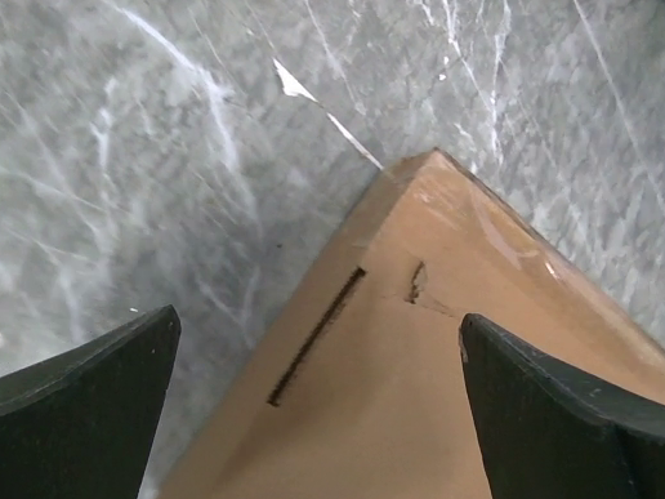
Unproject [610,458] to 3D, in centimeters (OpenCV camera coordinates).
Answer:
(3.8, 2.8, 6.7)

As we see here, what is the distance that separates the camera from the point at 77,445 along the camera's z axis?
9.3 cm

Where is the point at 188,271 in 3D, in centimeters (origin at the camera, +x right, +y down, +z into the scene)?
(-6.6, 1.0, 23.1)

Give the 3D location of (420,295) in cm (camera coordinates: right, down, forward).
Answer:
(3.5, 1.8, 20.0)

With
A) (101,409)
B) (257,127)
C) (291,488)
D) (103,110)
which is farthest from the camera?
(257,127)

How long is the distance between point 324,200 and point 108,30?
4.96 inches

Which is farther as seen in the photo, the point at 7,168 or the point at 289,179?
the point at 289,179

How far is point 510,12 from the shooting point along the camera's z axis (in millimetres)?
313

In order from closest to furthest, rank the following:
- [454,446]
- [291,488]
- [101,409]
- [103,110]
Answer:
[101,409] → [291,488] → [454,446] → [103,110]

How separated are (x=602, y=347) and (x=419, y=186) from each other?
11.5 centimetres

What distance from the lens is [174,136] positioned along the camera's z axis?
9.30 inches

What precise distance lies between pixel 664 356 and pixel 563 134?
147 mm

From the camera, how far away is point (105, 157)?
0.225m

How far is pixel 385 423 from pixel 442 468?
1.22 inches

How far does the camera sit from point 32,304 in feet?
0.685

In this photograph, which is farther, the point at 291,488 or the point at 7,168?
the point at 7,168

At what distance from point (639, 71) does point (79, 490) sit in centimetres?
40.1

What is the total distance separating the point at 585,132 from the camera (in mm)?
324

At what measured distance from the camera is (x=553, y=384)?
0.295ft

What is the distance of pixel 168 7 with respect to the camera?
0.794ft

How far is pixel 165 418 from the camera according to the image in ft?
0.725

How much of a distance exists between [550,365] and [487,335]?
0.024 m
